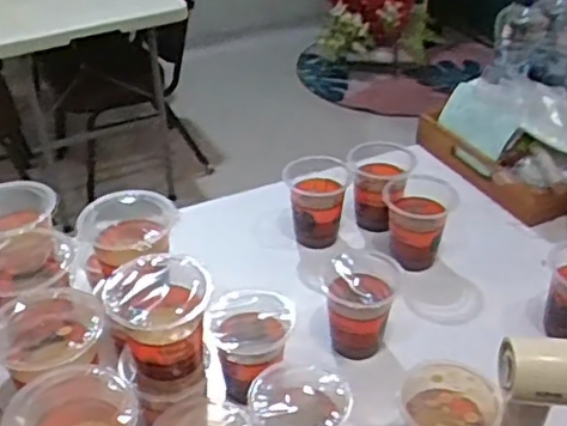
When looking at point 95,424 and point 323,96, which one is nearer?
point 95,424

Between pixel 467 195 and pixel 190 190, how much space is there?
1.708 meters

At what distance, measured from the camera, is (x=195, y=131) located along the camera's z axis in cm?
275.3

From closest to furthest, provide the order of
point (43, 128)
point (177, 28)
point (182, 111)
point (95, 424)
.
1. point (95, 424)
2. point (177, 28)
3. point (43, 128)
4. point (182, 111)

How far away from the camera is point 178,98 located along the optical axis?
2723 millimetres

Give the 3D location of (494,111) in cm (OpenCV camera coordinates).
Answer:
(30.4, -14.5, 101.3)

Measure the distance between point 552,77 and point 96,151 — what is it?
1.731 meters

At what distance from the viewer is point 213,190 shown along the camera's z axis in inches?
103.43

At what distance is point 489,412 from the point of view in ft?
2.032

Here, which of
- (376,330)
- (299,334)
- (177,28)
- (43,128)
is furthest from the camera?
(43,128)

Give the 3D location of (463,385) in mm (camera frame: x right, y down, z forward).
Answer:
(164, 157, 630)

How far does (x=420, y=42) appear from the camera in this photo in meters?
2.862

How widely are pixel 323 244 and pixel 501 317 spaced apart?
9.56 inches

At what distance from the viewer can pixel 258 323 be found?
2.306 ft

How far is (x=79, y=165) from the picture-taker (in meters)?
2.407

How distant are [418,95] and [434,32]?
252 millimetres

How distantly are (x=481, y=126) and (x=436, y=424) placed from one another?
55.2 cm

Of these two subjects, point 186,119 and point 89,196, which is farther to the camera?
point 186,119

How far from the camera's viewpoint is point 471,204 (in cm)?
99.3

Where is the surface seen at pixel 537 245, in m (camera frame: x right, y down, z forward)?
(0.332, 0.043, 0.911)

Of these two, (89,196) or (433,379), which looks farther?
(89,196)

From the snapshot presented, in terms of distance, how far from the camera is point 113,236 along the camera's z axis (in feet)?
2.129

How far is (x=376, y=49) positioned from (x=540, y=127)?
1989 millimetres
